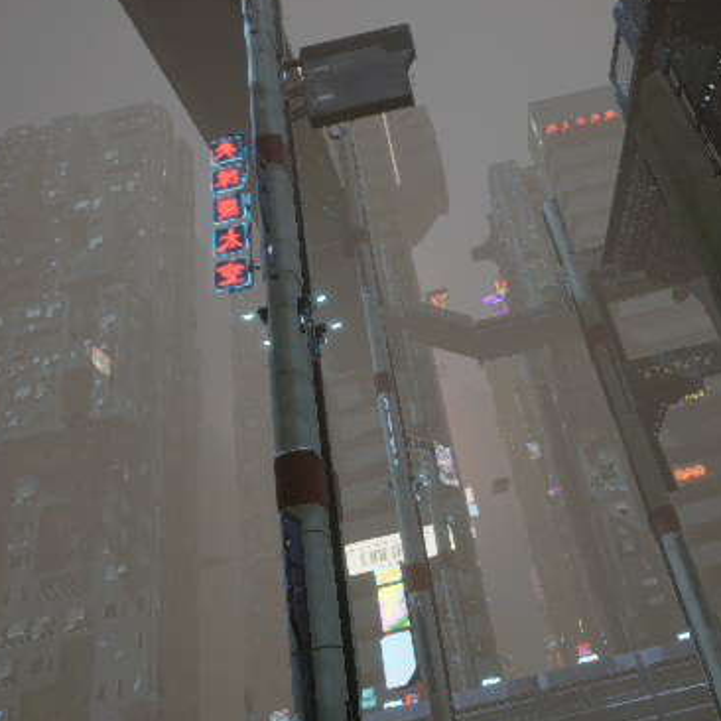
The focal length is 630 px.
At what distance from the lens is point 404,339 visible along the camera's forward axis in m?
48.9

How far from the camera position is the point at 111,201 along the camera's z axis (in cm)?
7722

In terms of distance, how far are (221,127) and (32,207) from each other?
59.0 metres

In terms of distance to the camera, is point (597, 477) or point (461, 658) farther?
point (597, 477)

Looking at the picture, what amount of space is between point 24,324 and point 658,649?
65140mm

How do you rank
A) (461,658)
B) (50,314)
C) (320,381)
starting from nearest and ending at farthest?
(320,381)
(461,658)
(50,314)

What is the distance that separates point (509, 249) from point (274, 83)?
47.3 meters

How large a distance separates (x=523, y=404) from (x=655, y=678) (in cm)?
4463

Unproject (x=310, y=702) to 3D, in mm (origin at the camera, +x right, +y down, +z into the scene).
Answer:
(-733, 5584, 10836)

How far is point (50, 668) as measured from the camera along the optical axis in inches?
2243

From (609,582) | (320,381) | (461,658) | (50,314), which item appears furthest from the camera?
(50,314)

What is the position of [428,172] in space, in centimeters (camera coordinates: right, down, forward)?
(824, -2206, 7227)

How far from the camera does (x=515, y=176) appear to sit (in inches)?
2507

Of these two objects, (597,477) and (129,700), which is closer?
(597,477)

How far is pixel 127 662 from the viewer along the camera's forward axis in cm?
5543

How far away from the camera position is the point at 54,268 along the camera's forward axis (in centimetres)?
7604

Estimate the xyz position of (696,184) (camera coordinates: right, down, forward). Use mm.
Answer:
(8017, -4208, 13862)

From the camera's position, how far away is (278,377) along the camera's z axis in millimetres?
13876

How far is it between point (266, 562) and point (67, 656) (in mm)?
26717

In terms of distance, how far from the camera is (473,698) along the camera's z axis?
118ft

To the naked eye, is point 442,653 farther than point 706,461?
No

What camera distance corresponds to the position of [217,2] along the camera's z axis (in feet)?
88.9

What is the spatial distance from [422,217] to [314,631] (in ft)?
228
